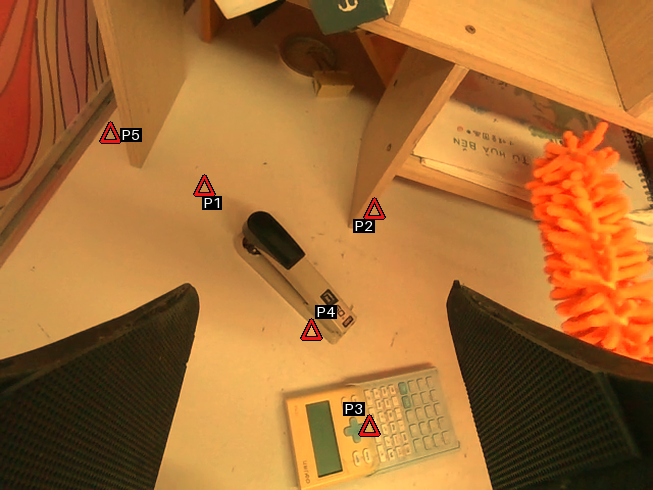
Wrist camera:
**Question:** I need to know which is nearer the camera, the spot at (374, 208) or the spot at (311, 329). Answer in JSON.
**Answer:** {"estimate": "spot at (311, 329)"}

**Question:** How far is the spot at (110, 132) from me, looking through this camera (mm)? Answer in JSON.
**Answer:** {"estimate_mm": 450}

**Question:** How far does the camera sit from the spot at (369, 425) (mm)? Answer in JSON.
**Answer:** {"estimate_mm": 369}

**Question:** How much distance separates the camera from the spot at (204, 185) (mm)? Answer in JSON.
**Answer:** {"estimate_mm": 453}

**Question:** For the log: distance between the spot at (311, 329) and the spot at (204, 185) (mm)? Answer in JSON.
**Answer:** {"estimate_mm": 201}

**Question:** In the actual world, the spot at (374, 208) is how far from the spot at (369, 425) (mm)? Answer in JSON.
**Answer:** {"estimate_mm": 251}

